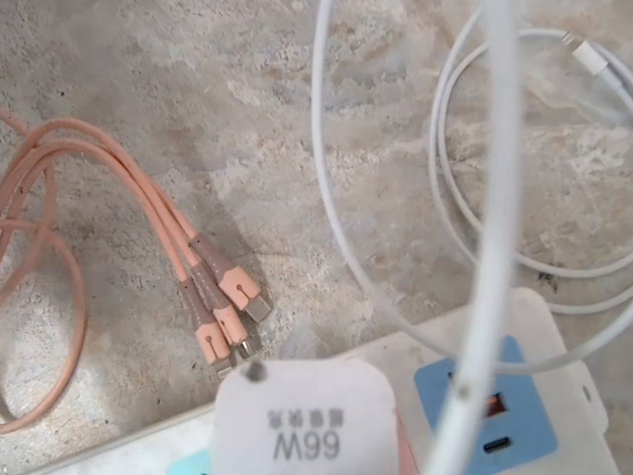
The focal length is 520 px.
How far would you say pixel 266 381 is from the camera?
79 millimetres

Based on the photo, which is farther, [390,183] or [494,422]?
[390,183]

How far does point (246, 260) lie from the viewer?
0.209m

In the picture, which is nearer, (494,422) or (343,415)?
(343,415)

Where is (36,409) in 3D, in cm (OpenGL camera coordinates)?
(-10.9, -6.2, -20.2)

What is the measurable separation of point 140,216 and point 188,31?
0.081 meters

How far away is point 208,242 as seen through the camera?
0.195m

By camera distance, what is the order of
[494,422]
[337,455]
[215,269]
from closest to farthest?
[337,455]
[494,422]
[215,269]

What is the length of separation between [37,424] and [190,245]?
9.1 centimetres

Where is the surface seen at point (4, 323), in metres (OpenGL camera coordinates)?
(-0.129, -0.033, -0.214)

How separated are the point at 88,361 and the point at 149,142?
0.088m

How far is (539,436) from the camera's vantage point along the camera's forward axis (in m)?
0.161

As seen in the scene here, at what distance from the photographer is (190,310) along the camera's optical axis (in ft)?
0.641

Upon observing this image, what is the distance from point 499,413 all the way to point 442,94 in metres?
0.118

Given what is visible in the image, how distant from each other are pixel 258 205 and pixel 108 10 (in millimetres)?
115

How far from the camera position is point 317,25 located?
22.5cm

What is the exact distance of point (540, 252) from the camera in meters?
0.200

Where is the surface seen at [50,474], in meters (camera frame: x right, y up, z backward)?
(-0.088, -0.073, -0.172)

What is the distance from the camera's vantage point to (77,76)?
23.2 centimetres

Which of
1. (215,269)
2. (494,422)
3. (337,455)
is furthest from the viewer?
(215,269)

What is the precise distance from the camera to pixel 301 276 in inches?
8.11

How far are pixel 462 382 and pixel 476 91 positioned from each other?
0.173m

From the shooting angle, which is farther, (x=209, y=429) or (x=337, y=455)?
(x=209, y=429)
